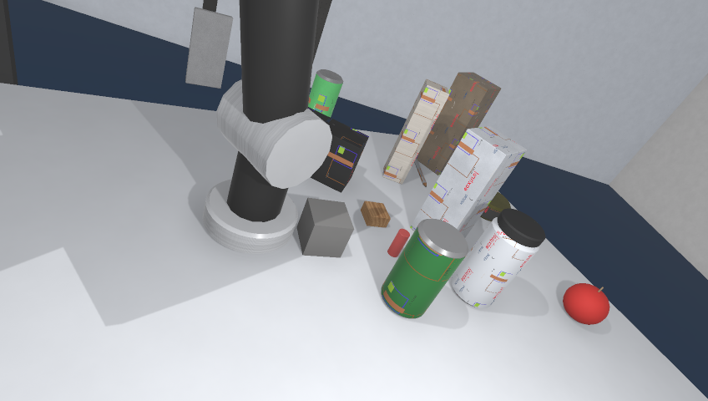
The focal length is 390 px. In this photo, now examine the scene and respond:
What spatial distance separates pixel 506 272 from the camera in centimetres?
52.4

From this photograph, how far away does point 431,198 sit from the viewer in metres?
0.633

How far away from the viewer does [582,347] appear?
58.8cm

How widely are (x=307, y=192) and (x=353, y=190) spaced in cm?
9.5

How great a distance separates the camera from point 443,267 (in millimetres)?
451

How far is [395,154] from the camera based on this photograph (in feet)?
2.467

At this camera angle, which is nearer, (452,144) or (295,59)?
(295,59)

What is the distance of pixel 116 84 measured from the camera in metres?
2.389

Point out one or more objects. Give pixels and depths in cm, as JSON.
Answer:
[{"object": "can", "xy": [423, 267], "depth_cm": 45.6}, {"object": "box", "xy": [415, 130], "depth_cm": 72.1}, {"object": "jar", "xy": [497, 257], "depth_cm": 51.8}]

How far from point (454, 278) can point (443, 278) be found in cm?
12.8

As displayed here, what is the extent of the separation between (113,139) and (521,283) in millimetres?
683

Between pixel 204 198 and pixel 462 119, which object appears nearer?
pixel 204 198

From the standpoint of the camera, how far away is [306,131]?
1.383 ft

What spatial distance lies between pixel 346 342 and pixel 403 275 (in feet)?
0.340

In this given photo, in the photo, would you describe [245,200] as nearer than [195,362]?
No

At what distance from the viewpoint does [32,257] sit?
39.2cm

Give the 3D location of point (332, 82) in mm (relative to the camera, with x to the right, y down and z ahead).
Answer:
(-39, -216, 719)

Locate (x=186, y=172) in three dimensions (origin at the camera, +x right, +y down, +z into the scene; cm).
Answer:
(-24.7, -4.1, 57.9)
